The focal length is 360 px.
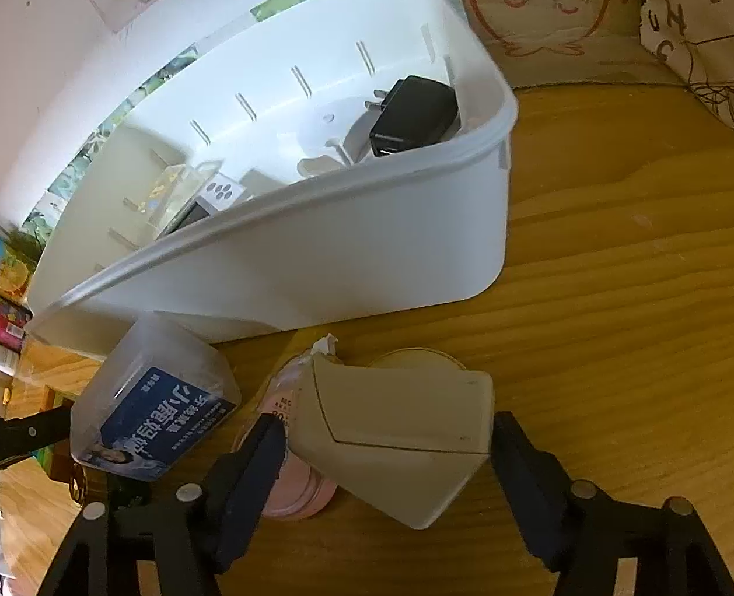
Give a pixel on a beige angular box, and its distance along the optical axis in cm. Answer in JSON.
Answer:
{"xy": [399, 437], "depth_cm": 9.1}

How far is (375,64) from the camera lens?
0.829 feet

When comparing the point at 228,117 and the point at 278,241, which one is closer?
the point at 278,241

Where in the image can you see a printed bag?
(733, 29)

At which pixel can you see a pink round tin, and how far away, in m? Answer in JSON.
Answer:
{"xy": [295, 488], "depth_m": 0.119}

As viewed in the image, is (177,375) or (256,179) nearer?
(177,375)

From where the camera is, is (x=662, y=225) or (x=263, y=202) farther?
(x=662, y=225)

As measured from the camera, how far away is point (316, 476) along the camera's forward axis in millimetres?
120

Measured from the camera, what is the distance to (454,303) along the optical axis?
148mm

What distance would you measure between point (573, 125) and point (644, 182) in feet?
0.189

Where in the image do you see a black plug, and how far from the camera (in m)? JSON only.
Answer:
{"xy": [412, 116], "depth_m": 0.178}

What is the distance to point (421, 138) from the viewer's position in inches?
6.92

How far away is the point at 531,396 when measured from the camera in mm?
119

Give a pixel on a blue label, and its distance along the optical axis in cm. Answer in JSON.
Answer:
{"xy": [154, 408], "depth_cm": 13.0}

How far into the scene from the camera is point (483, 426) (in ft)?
0.285

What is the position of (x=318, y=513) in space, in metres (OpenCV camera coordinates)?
(-0.021, 0.087, 0.127)

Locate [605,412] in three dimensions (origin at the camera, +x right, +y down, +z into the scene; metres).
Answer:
(0.086, 0.040, 0.105)

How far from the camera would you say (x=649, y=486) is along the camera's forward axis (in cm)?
8.5

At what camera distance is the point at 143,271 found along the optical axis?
0.359 feet

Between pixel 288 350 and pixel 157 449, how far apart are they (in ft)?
0.280

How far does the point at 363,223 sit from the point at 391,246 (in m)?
0.015

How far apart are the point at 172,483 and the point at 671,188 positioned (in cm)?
31.1
